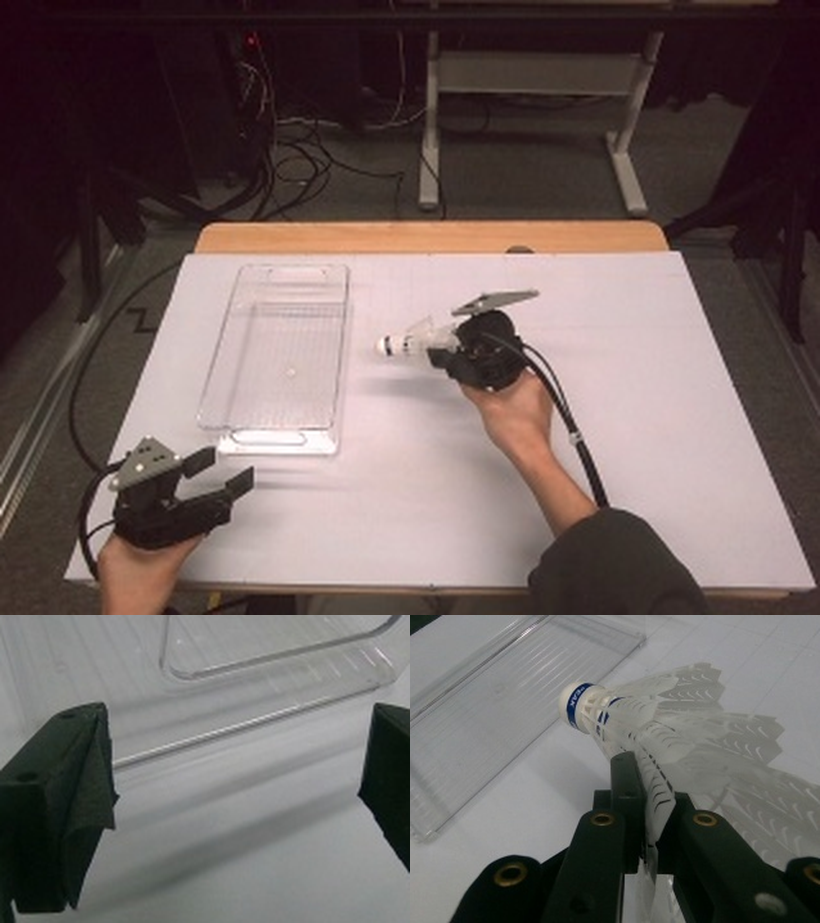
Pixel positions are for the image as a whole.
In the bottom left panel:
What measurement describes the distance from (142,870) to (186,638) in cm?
10.3

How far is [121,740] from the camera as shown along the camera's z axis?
0.510 feet

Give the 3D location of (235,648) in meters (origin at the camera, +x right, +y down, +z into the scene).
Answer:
(0.013, -0.052, 0.190)

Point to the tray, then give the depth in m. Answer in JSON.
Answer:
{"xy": [276, 620], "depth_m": 0.206}

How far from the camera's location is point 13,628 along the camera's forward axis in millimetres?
175

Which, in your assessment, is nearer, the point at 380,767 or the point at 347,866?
the point at 380,767

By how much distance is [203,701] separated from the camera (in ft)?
0.56

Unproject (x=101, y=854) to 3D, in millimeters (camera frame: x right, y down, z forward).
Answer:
(-31, 26, 134)

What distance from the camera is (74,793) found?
84 millimetres

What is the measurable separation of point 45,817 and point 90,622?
0.13 metres

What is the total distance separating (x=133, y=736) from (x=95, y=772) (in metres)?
0.07

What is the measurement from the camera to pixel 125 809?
0.14m

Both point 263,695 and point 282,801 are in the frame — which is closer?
point 282,801

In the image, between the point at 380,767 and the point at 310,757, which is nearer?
the point at 380,767

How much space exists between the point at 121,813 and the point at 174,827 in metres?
0.02

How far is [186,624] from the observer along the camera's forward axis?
0.635 ft

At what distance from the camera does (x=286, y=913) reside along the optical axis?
13.3 centimetres

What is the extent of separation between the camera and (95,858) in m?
0.13
